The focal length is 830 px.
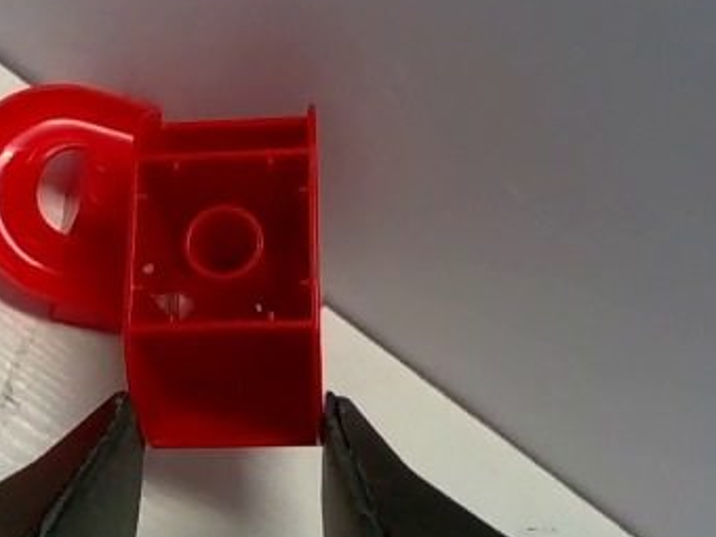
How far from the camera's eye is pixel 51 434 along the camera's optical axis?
0.15 metres

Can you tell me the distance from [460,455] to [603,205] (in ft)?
0.25

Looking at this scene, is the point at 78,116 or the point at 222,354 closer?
the point at 222,354

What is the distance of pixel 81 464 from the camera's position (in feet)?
0.34

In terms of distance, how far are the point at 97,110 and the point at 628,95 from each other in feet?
0.33

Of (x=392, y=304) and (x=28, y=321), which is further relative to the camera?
(x=392, y=304)

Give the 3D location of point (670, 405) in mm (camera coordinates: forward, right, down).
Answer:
(193, 70, 31)

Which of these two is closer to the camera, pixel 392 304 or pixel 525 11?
pixel 525 11

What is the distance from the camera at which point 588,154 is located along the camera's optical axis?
15.7 centimetres

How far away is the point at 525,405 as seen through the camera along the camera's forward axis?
0.21m

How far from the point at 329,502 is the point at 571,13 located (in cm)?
8.9

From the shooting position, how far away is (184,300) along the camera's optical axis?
0.467ft

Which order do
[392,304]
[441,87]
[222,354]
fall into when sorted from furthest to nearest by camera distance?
[392,304]
[441,87]
[222,354]

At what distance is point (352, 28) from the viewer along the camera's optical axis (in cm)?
15.6

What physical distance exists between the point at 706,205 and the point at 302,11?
0.08 meters

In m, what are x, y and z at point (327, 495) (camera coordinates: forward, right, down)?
(0.135, -0.005, 0.038)

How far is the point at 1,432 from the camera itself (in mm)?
150

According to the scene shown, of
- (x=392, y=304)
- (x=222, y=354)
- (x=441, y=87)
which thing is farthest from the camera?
(x=392, y=304)

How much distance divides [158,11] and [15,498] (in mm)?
111

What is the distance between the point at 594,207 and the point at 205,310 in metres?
0.08

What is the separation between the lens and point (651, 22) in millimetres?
137

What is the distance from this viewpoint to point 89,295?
159 millimetres

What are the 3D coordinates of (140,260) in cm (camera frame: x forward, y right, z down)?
(13.9, -3.7, -0.1)
